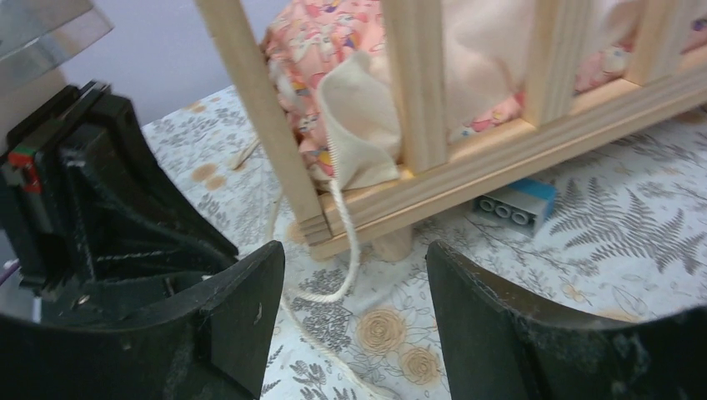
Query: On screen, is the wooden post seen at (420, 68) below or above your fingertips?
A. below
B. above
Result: B
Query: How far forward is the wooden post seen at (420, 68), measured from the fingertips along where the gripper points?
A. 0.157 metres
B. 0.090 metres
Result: B
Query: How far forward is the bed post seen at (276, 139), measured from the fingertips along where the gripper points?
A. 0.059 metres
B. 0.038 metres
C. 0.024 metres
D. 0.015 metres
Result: A
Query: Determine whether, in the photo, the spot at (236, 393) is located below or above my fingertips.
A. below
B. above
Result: A
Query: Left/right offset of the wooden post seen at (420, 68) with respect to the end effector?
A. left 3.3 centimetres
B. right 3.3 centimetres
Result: B
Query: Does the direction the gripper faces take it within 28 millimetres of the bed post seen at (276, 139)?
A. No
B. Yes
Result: A
